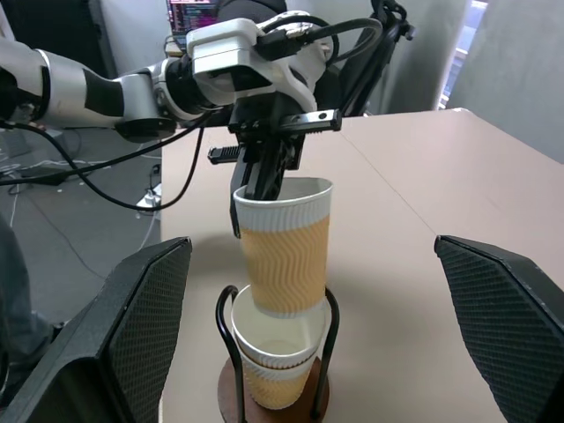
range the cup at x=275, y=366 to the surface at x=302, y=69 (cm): 22.0
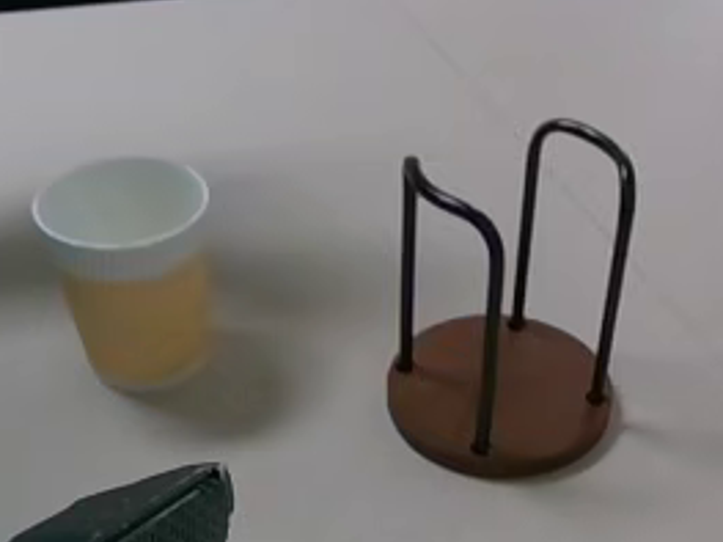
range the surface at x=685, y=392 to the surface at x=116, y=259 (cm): 25.5
